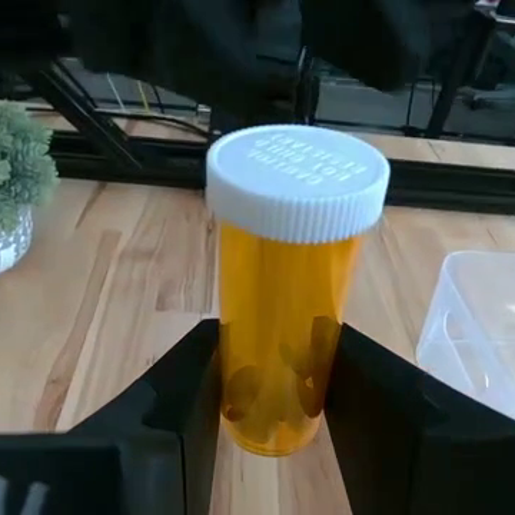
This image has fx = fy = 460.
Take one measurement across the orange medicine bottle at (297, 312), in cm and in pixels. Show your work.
True size ~ 6.6 cm
Edge pixels: (297, 126), (297, 449)
Apparent size = 449 - 126 = 323 px
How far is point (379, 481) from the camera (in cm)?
7.0
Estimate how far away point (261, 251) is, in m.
0.073
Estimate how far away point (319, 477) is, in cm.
26.1
